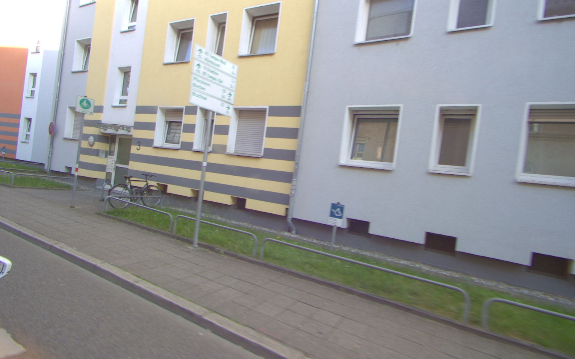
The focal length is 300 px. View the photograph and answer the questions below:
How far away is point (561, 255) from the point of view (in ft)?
16.2

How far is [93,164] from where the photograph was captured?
458 inches

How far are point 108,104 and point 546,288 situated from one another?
46.0 feet

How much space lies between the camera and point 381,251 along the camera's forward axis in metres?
6.56

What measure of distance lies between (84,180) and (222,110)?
32.1 ft

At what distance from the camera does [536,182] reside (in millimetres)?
5123

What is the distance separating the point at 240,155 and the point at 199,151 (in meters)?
1.65

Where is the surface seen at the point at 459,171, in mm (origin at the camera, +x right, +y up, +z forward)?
(3489, 315, 6052)

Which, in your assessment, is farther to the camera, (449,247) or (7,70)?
(7,70)

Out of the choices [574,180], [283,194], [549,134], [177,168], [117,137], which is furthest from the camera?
[117,137]

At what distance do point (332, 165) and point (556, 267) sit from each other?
4520mm

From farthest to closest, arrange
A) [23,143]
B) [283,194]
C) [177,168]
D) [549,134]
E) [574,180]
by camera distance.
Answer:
[23,143] → [177,168] → [283,194] → [549,134] → [574,180]

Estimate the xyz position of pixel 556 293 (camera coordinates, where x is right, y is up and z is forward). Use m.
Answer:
(4.57, -1.73, 5.04)

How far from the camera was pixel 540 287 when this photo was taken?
5169 millimetres

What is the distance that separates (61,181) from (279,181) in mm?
11094

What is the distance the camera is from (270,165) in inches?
313

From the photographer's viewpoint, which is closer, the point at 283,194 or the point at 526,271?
the point at 526,271

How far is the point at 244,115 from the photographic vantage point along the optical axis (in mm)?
8782

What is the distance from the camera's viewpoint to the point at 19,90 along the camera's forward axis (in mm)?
19388

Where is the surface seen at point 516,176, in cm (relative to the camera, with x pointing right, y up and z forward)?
(408, 20, 529)

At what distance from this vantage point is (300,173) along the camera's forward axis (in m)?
7.53

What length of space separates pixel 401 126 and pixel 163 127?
26.1ft
